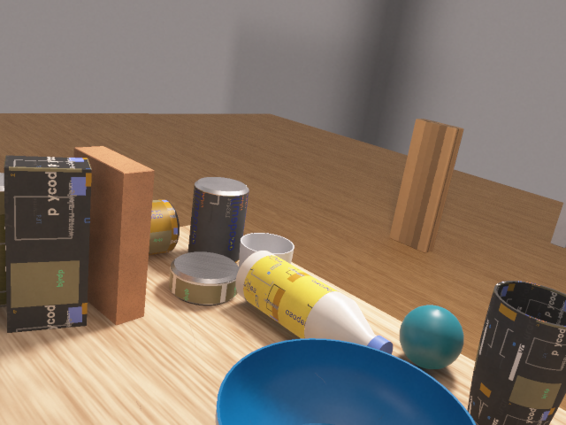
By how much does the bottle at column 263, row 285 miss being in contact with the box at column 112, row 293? 10.7 cm.
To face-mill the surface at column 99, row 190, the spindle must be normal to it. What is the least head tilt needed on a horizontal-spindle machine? 0°.
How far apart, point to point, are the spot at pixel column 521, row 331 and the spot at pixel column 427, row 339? 11.6 cm.
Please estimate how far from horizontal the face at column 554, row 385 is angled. 87°.
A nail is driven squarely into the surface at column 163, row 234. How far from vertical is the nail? 83°.
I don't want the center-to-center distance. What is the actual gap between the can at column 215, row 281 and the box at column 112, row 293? 5.2 cm.
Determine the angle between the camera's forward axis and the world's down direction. 72°.
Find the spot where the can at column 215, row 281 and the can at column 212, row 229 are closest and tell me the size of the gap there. 2.1 cm.
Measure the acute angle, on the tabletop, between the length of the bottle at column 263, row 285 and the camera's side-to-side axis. 47°.
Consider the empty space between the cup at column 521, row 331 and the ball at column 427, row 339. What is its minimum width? 2.9 cm.
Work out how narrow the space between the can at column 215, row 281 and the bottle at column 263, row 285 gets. 0.4 cm.
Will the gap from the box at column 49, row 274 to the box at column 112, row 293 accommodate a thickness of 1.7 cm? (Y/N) N.
